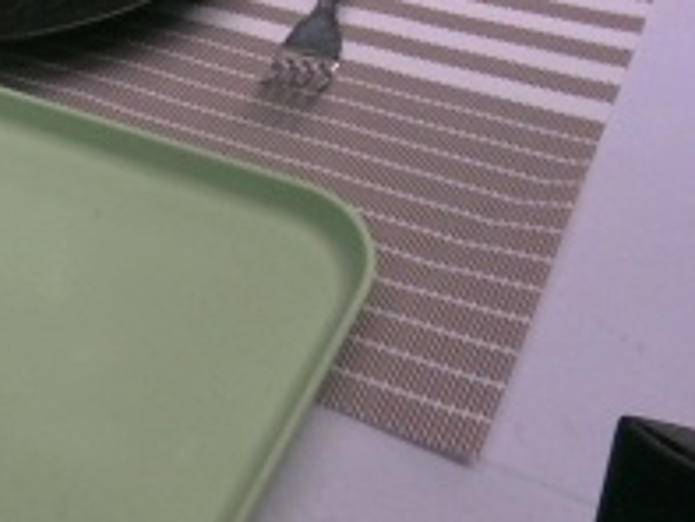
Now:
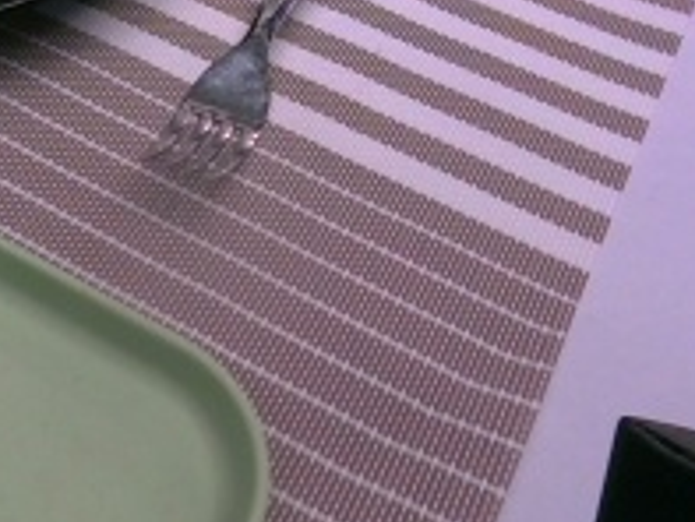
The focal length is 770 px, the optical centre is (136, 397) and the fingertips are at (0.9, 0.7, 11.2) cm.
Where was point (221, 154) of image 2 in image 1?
[311, 80]
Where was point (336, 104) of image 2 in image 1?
[393, 41]
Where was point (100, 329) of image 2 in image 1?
[241, 190]
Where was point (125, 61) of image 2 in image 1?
[231, 36]
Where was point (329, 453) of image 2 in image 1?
[416, 251]
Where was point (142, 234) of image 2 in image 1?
[260, 138]
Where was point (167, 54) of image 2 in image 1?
[261, 27]
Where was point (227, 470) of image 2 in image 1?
[345, 261]
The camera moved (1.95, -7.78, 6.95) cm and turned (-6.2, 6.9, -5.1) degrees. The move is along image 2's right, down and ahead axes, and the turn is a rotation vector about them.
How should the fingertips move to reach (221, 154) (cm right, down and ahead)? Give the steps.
Match in image 1: (311, 80)
Lens distortion: small
Corrected for the turn = (311, 80) rotated by (6.2, -6.9, 5.1) degrees = (254, 0)
Shift in y = 0 - 154 = -154 px
Pixels from centre = 0 - 397 = -397 px
Depth = (focal length * move down - pixels from centre * move ahead) / shift = (770 * (-7.78) - (-397) * 6.95) / (-154) = (-5990.6 - (-2759.15)) / (-154) = -3231.45 / (-154) = 21.0 cm
Right of the camera = (x - centre x) * depth / focal length = (221 - 136) * 21.0 / 770 = 2.3 cm
Down from the camera = (y - centre y) * depth / focal length = (154 - 397) * 21.0 / 770 = -6.6 cm
From the fingertips = (right, down, depth) - fingertips = (2.3, -6.6, 21.0) - (0.9, 0.7, 11.2) = (1.4, -7.3, 9.8) cm
If I closed now, would that point be between the fingertips? no
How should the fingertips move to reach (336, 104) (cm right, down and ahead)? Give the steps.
Match in image 1: (393, 41)
Lens distortion: small
Corrected for the turn = (393, 41) rotated by (6.2, -6.9, 5.1) degrees = (339, -29)
Shift in y = -29 - 104 = -133 px
Pixels from centre = -29 - 397 = -426 px
Depth = (focal length * move down - pixels from centre * move ahead) / shift = (770 * (-7.78) - (-426) * 6.95) / (-133) = (-5990.6 - (-2960.7)) / (-133) = -3029.9 / (-133) = 22.8 cm
Right of the camera = (x - centre x) * depth / focal length = (336 - 136) * 22.8 / 770 = 5.9 cm
Down from the camera = (y - centre y) * depth / focal length = (104 - 397) * 22.8 / 770 = -8.7 cm
From the fingertips = (right, down, depth) - fingertips = (5.9, -8.7, 22.8) - (0.9, 0.7, 11.2) = (5.0, -9.4, 11.6) cm
If I closed now, would that point be between the fingertips? no
